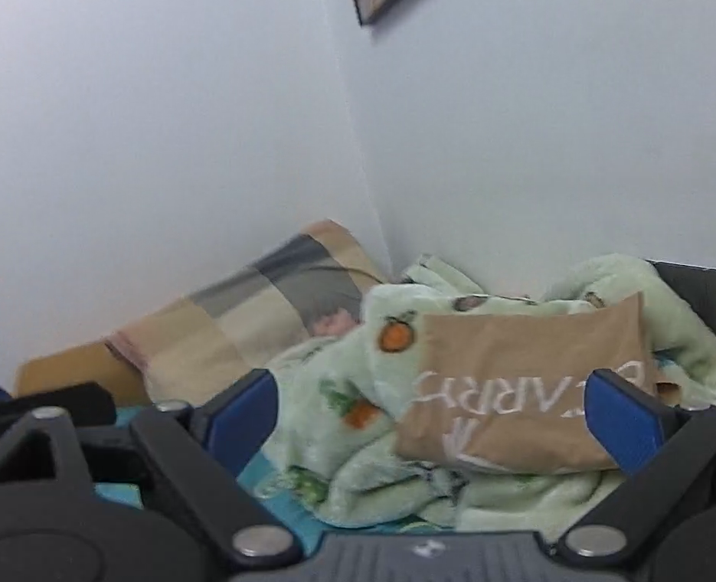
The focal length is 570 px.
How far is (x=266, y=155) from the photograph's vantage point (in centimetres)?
148.5

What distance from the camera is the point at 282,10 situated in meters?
1.434

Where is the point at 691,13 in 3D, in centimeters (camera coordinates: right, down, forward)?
(33.3, -28.0, 45.5)

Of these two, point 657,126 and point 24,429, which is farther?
point 657,126

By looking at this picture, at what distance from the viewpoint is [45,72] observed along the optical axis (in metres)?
1.305

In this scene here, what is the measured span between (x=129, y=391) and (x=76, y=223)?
0.463 meters

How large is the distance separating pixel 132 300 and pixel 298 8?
2.997 feet

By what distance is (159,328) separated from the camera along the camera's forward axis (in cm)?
128.9

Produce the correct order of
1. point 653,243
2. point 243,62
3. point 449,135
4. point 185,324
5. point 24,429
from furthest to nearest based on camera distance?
point 243,62
point 185,324
point 449,135
point 653,243
point 24,429

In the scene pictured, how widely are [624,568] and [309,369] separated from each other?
72.7cm

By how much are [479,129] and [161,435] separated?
931 mm

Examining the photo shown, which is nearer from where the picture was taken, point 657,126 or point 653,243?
point 657,126

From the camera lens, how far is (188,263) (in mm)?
1470

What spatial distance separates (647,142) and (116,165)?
50.32 inches

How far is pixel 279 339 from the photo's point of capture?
1271 millimetres

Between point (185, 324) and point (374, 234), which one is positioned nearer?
point (185, 324)

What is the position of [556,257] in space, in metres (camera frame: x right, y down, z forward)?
(0.304, -0.049, 0.841)

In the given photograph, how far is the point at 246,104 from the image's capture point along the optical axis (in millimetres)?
1452

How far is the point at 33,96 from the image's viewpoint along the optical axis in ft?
4.286

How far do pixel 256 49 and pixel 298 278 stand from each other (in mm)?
637

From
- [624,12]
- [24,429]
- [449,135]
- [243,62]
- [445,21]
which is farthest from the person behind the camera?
[243,62]

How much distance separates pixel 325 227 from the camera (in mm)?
1466

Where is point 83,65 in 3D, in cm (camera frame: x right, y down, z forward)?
(-76.4, -58.3, 133.0)
